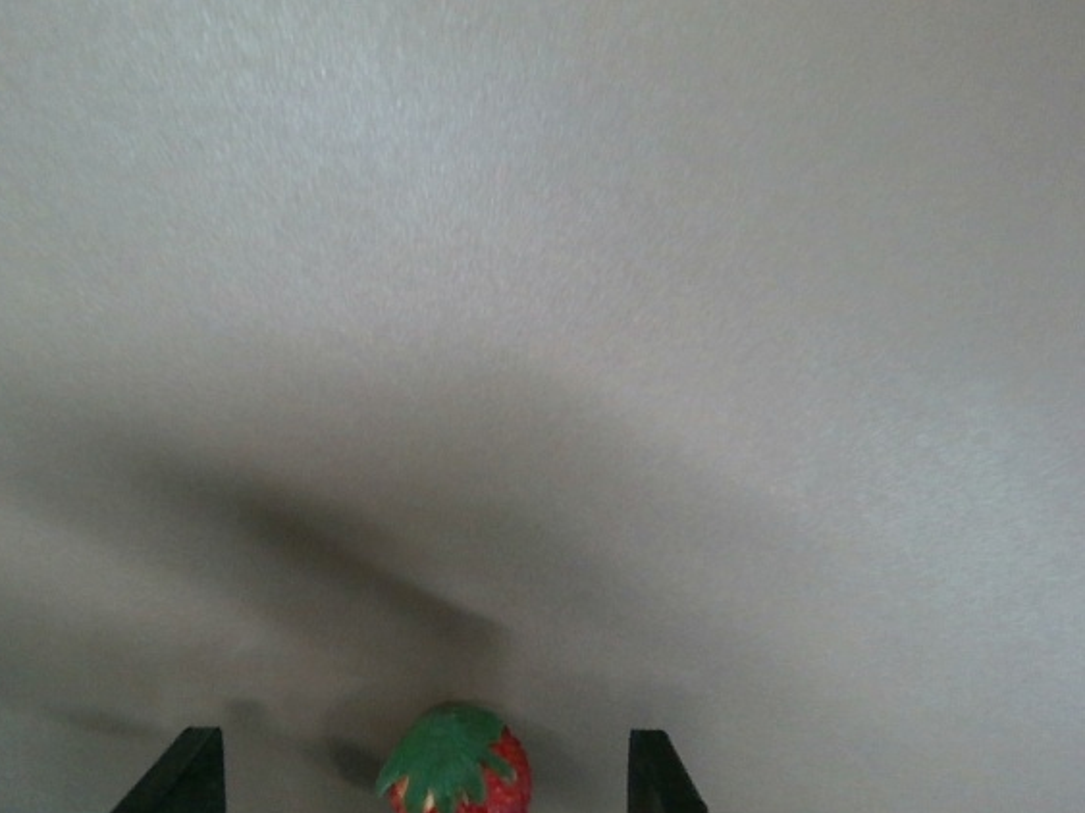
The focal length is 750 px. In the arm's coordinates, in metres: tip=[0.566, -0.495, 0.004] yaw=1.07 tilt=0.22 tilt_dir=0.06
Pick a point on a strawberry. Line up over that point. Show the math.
Strawberry: pixel (457, 779)
Spot straight below the gripper: (427, 751)
Gap right in the image ≈ 0.006 m
Gap up in the image ≈ 0.002 m
Image right, in the arm's axes = (cos(yaw), sin(yaw)) = (cos(1.07), sin(1.07)) = (0.480, 0.877)
Image up, in the arm's axes = (-sin(yaw), cos(yaw)) = (-0.877, 0.480)
Move = gap right × image right + gap up × image up = 0.006 × (0.480, 0.877) + 0.002 × (-0.877, 0.480) = (0.001, 0.006) m
New position = tip + move = (0.566, -0.495) + (0.001, 0.006) = (0.567, -0.489) m
Length of the move = √(0.001² + 0.006²) = 0.006 m
Already lined up (within 0.02 m)? 0.006 < 0.02, so yes
